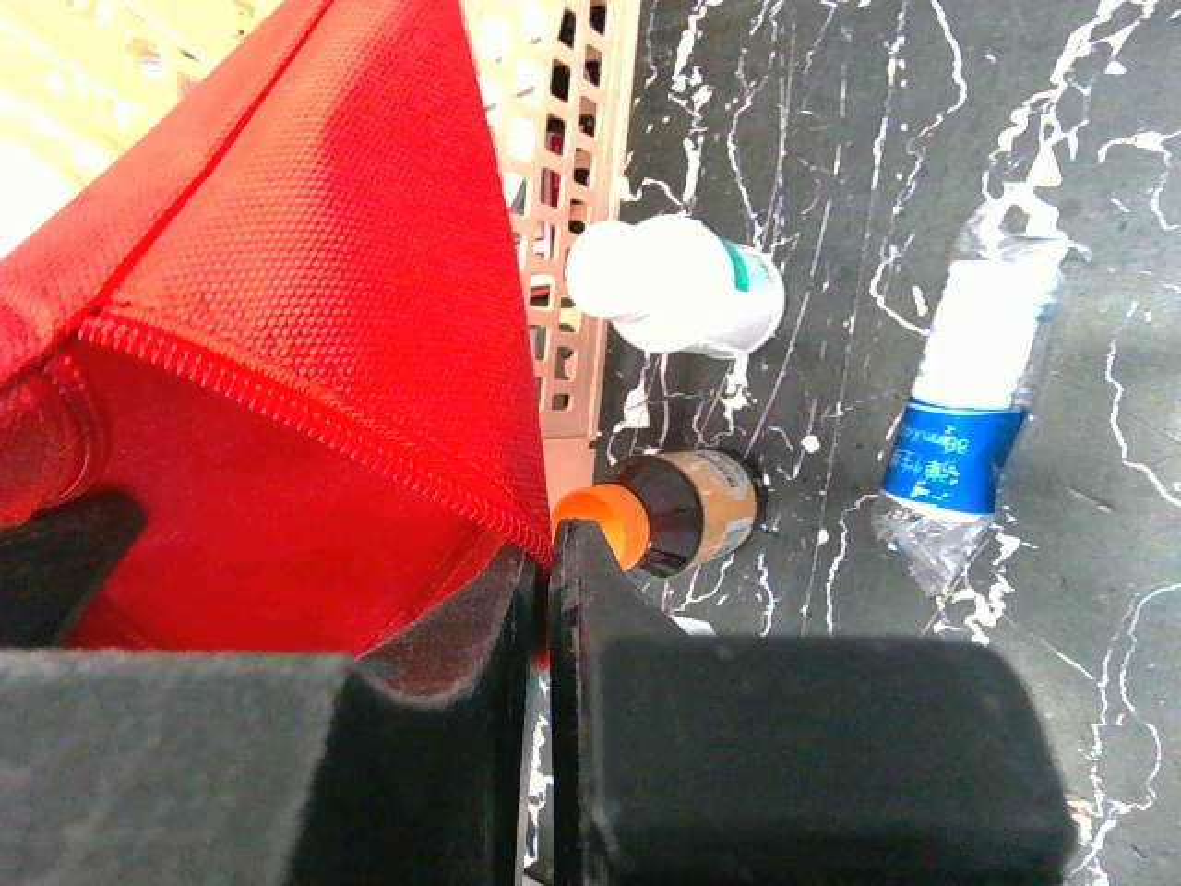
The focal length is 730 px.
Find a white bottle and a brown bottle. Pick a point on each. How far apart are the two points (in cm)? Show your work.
White bottle: at (674, 287), depth ≈ 22.3 cm
Brown bottle: at (698, 512), depth ≈ 24.5 cm
Offset in the image plane ≈ 7.2 cm
Depth offset = 24.5 - 22.3 = 2.2 cm
Straight-line distance = √(offset in the image plane² + depth offset²) = √(7.2² + 2.2²) = 7.5 cm
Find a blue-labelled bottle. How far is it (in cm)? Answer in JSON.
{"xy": [960, 434], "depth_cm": 22.8}
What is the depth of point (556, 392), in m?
0.312
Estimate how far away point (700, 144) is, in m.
0.304
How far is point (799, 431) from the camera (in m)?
0.286
